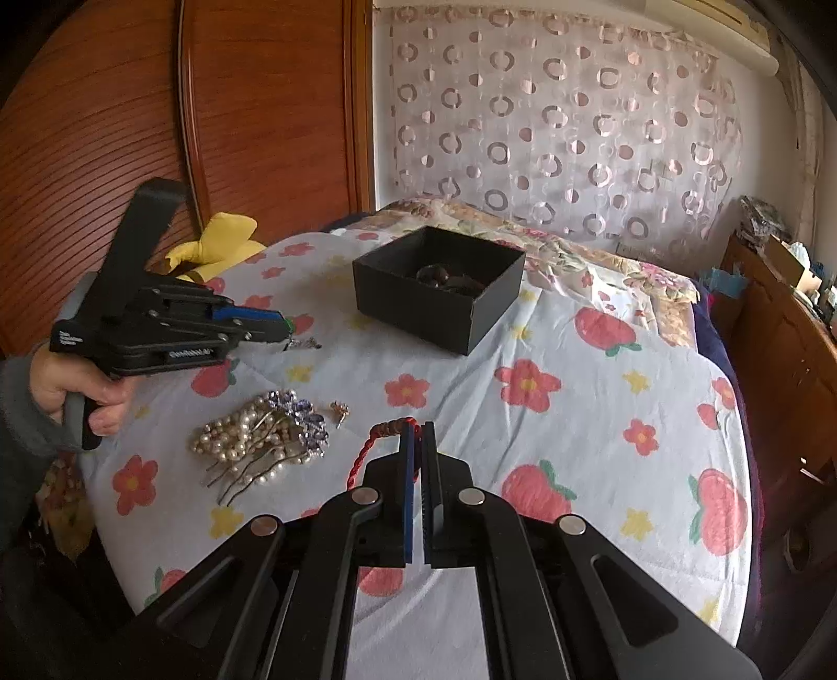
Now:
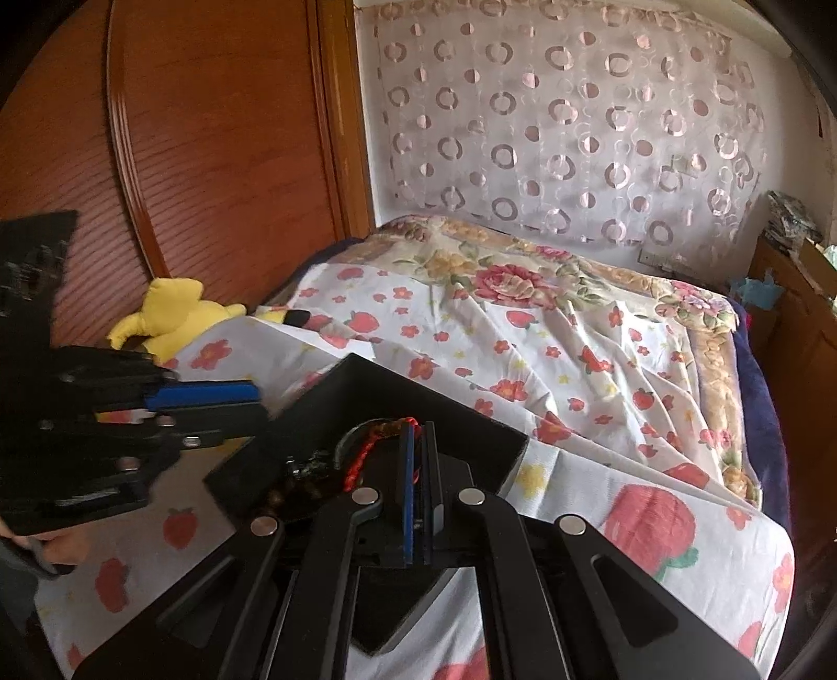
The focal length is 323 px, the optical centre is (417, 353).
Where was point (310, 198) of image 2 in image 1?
[332, 173]
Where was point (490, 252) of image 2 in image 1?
[484, 230]
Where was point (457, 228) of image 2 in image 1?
[456, 209]
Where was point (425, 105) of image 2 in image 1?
[430, 103]
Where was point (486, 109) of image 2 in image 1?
[486, 109]
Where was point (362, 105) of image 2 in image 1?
[372, 98]
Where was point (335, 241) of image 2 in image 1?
[348, 213]
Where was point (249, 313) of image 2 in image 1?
hidden
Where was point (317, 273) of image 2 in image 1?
[338, 235]
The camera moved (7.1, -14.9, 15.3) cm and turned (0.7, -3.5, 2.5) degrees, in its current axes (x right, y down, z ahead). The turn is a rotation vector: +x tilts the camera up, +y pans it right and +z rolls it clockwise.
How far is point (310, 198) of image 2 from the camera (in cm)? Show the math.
Match in image 1: (332, 173)
Lens distortion: too large to triangulate
Depth ≈ 99.0 cm
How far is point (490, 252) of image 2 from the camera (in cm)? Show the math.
Match in image 1: (484, 230)
Lens distortion: too large to triangulate
Depth ≈ 104.9 cm
